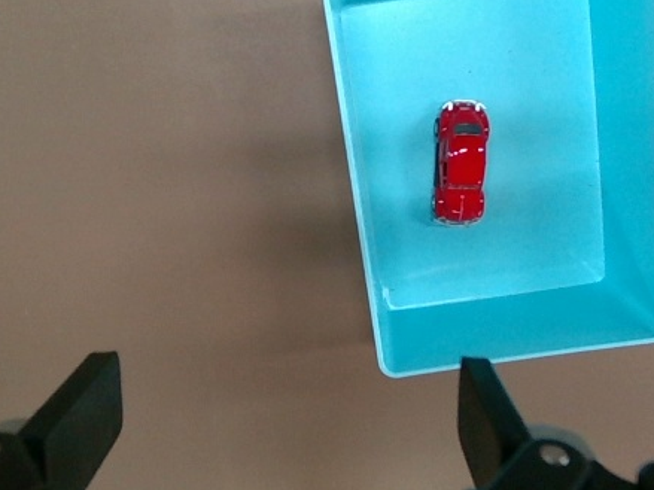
left-right and up-down from the gripper's centerline to the toy seen at column 461, row 164: Right: 5 in; up: 1 in
Vertical TCP aim correction toward the blue box seen at column 636, row 145 (wrist cam): Up
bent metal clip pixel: Not in the image
